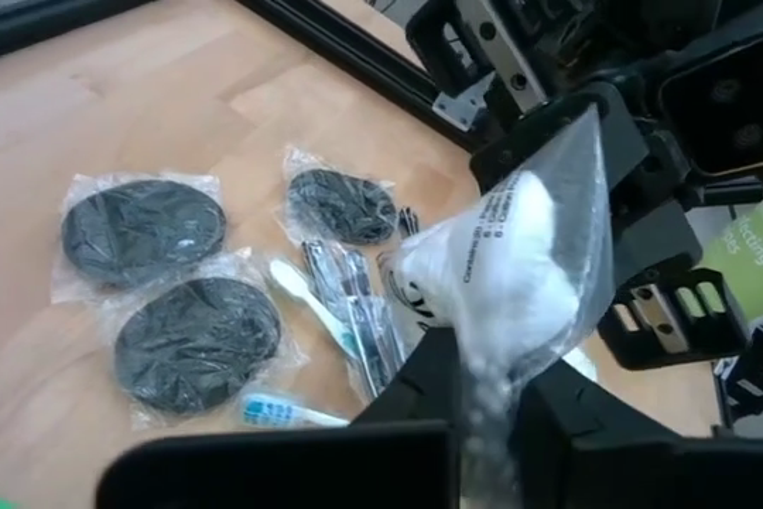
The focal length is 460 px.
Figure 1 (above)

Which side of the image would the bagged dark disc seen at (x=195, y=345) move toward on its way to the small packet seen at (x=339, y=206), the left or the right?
Right.

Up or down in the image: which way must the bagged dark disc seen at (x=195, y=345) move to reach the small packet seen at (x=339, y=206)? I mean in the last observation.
Up.

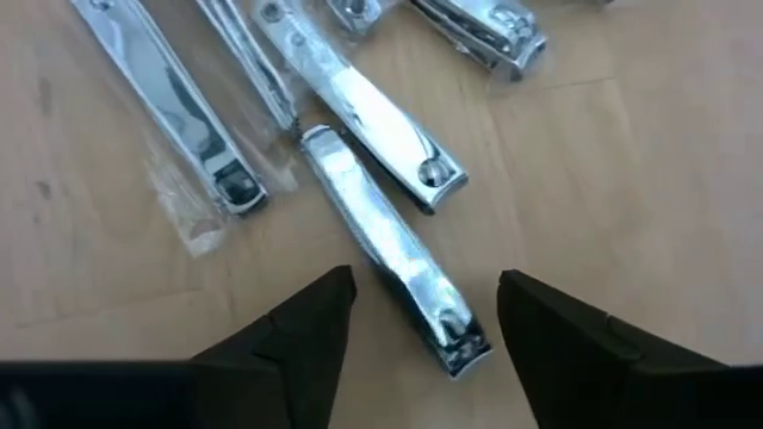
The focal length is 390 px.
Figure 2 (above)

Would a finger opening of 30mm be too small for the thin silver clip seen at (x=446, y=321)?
No.

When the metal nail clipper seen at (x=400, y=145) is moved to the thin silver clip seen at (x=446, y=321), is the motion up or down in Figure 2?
Down.

